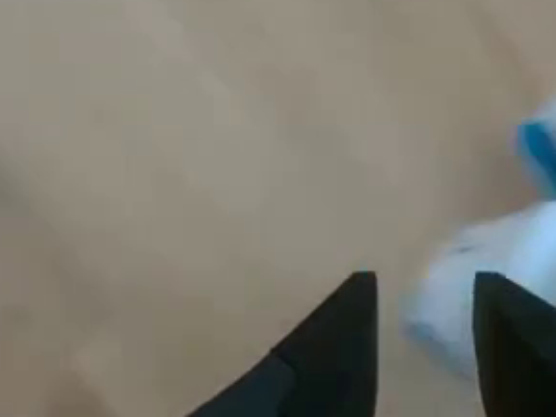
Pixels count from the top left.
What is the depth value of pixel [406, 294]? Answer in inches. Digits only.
6.9

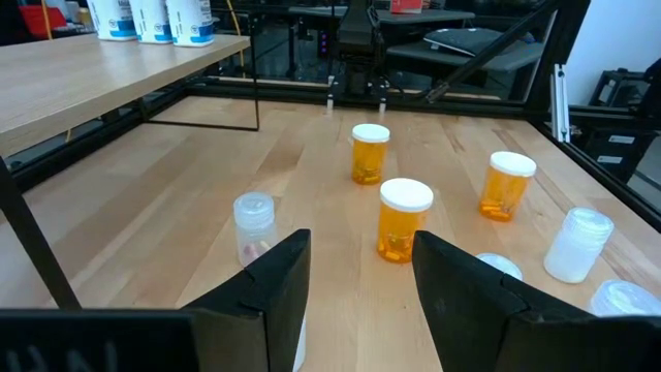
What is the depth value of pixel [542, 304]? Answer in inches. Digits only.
2.4

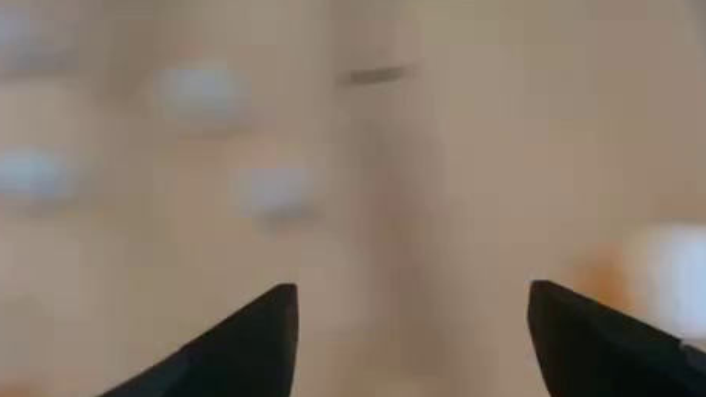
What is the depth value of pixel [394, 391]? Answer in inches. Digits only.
14.7

